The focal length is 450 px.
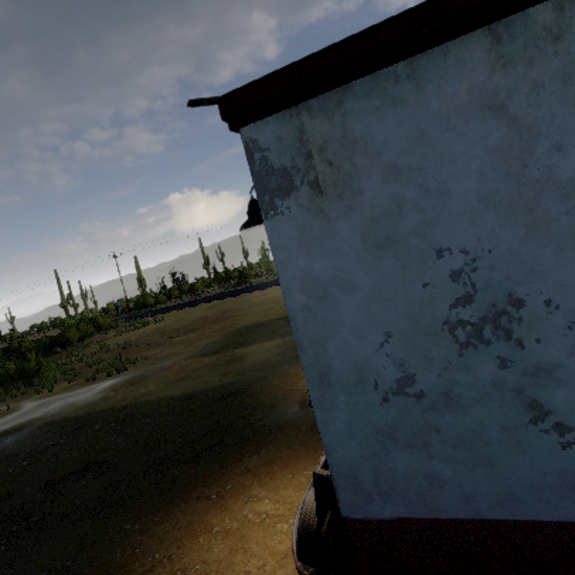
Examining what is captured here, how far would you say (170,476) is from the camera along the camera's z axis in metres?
7.53

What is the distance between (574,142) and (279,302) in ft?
83.1

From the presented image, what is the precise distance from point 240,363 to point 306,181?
12.3m

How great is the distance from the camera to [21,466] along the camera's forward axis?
1020 centimetres

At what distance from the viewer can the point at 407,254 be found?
3263 mm

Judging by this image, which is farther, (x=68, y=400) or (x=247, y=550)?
(x=68, y=400)

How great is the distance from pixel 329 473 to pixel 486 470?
1.11 meters

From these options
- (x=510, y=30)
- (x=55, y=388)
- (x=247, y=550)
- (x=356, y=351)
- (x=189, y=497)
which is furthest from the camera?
(x=55, y=388)

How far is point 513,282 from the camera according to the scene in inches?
122

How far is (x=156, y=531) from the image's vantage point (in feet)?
19.1

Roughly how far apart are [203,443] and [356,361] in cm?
603

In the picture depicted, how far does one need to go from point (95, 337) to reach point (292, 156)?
121 feet

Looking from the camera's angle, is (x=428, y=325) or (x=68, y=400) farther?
(x=68, y=400)

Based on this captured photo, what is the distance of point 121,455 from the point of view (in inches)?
365

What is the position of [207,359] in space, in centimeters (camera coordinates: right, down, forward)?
(-309, 272, 1706)

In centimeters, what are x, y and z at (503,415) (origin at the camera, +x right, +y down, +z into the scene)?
(141, 85, 326)

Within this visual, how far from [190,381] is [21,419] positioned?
7026 millimetres

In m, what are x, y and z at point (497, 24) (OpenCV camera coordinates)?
(1.24, -1.58, 2.88)

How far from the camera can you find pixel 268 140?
341 cm

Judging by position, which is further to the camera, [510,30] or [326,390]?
[326,390]

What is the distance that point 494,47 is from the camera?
291 cm

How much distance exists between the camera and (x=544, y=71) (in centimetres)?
286

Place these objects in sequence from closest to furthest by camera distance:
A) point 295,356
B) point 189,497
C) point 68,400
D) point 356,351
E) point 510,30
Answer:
point 510,30, point 356,351, point 189,497, point 295,356, point 68,400
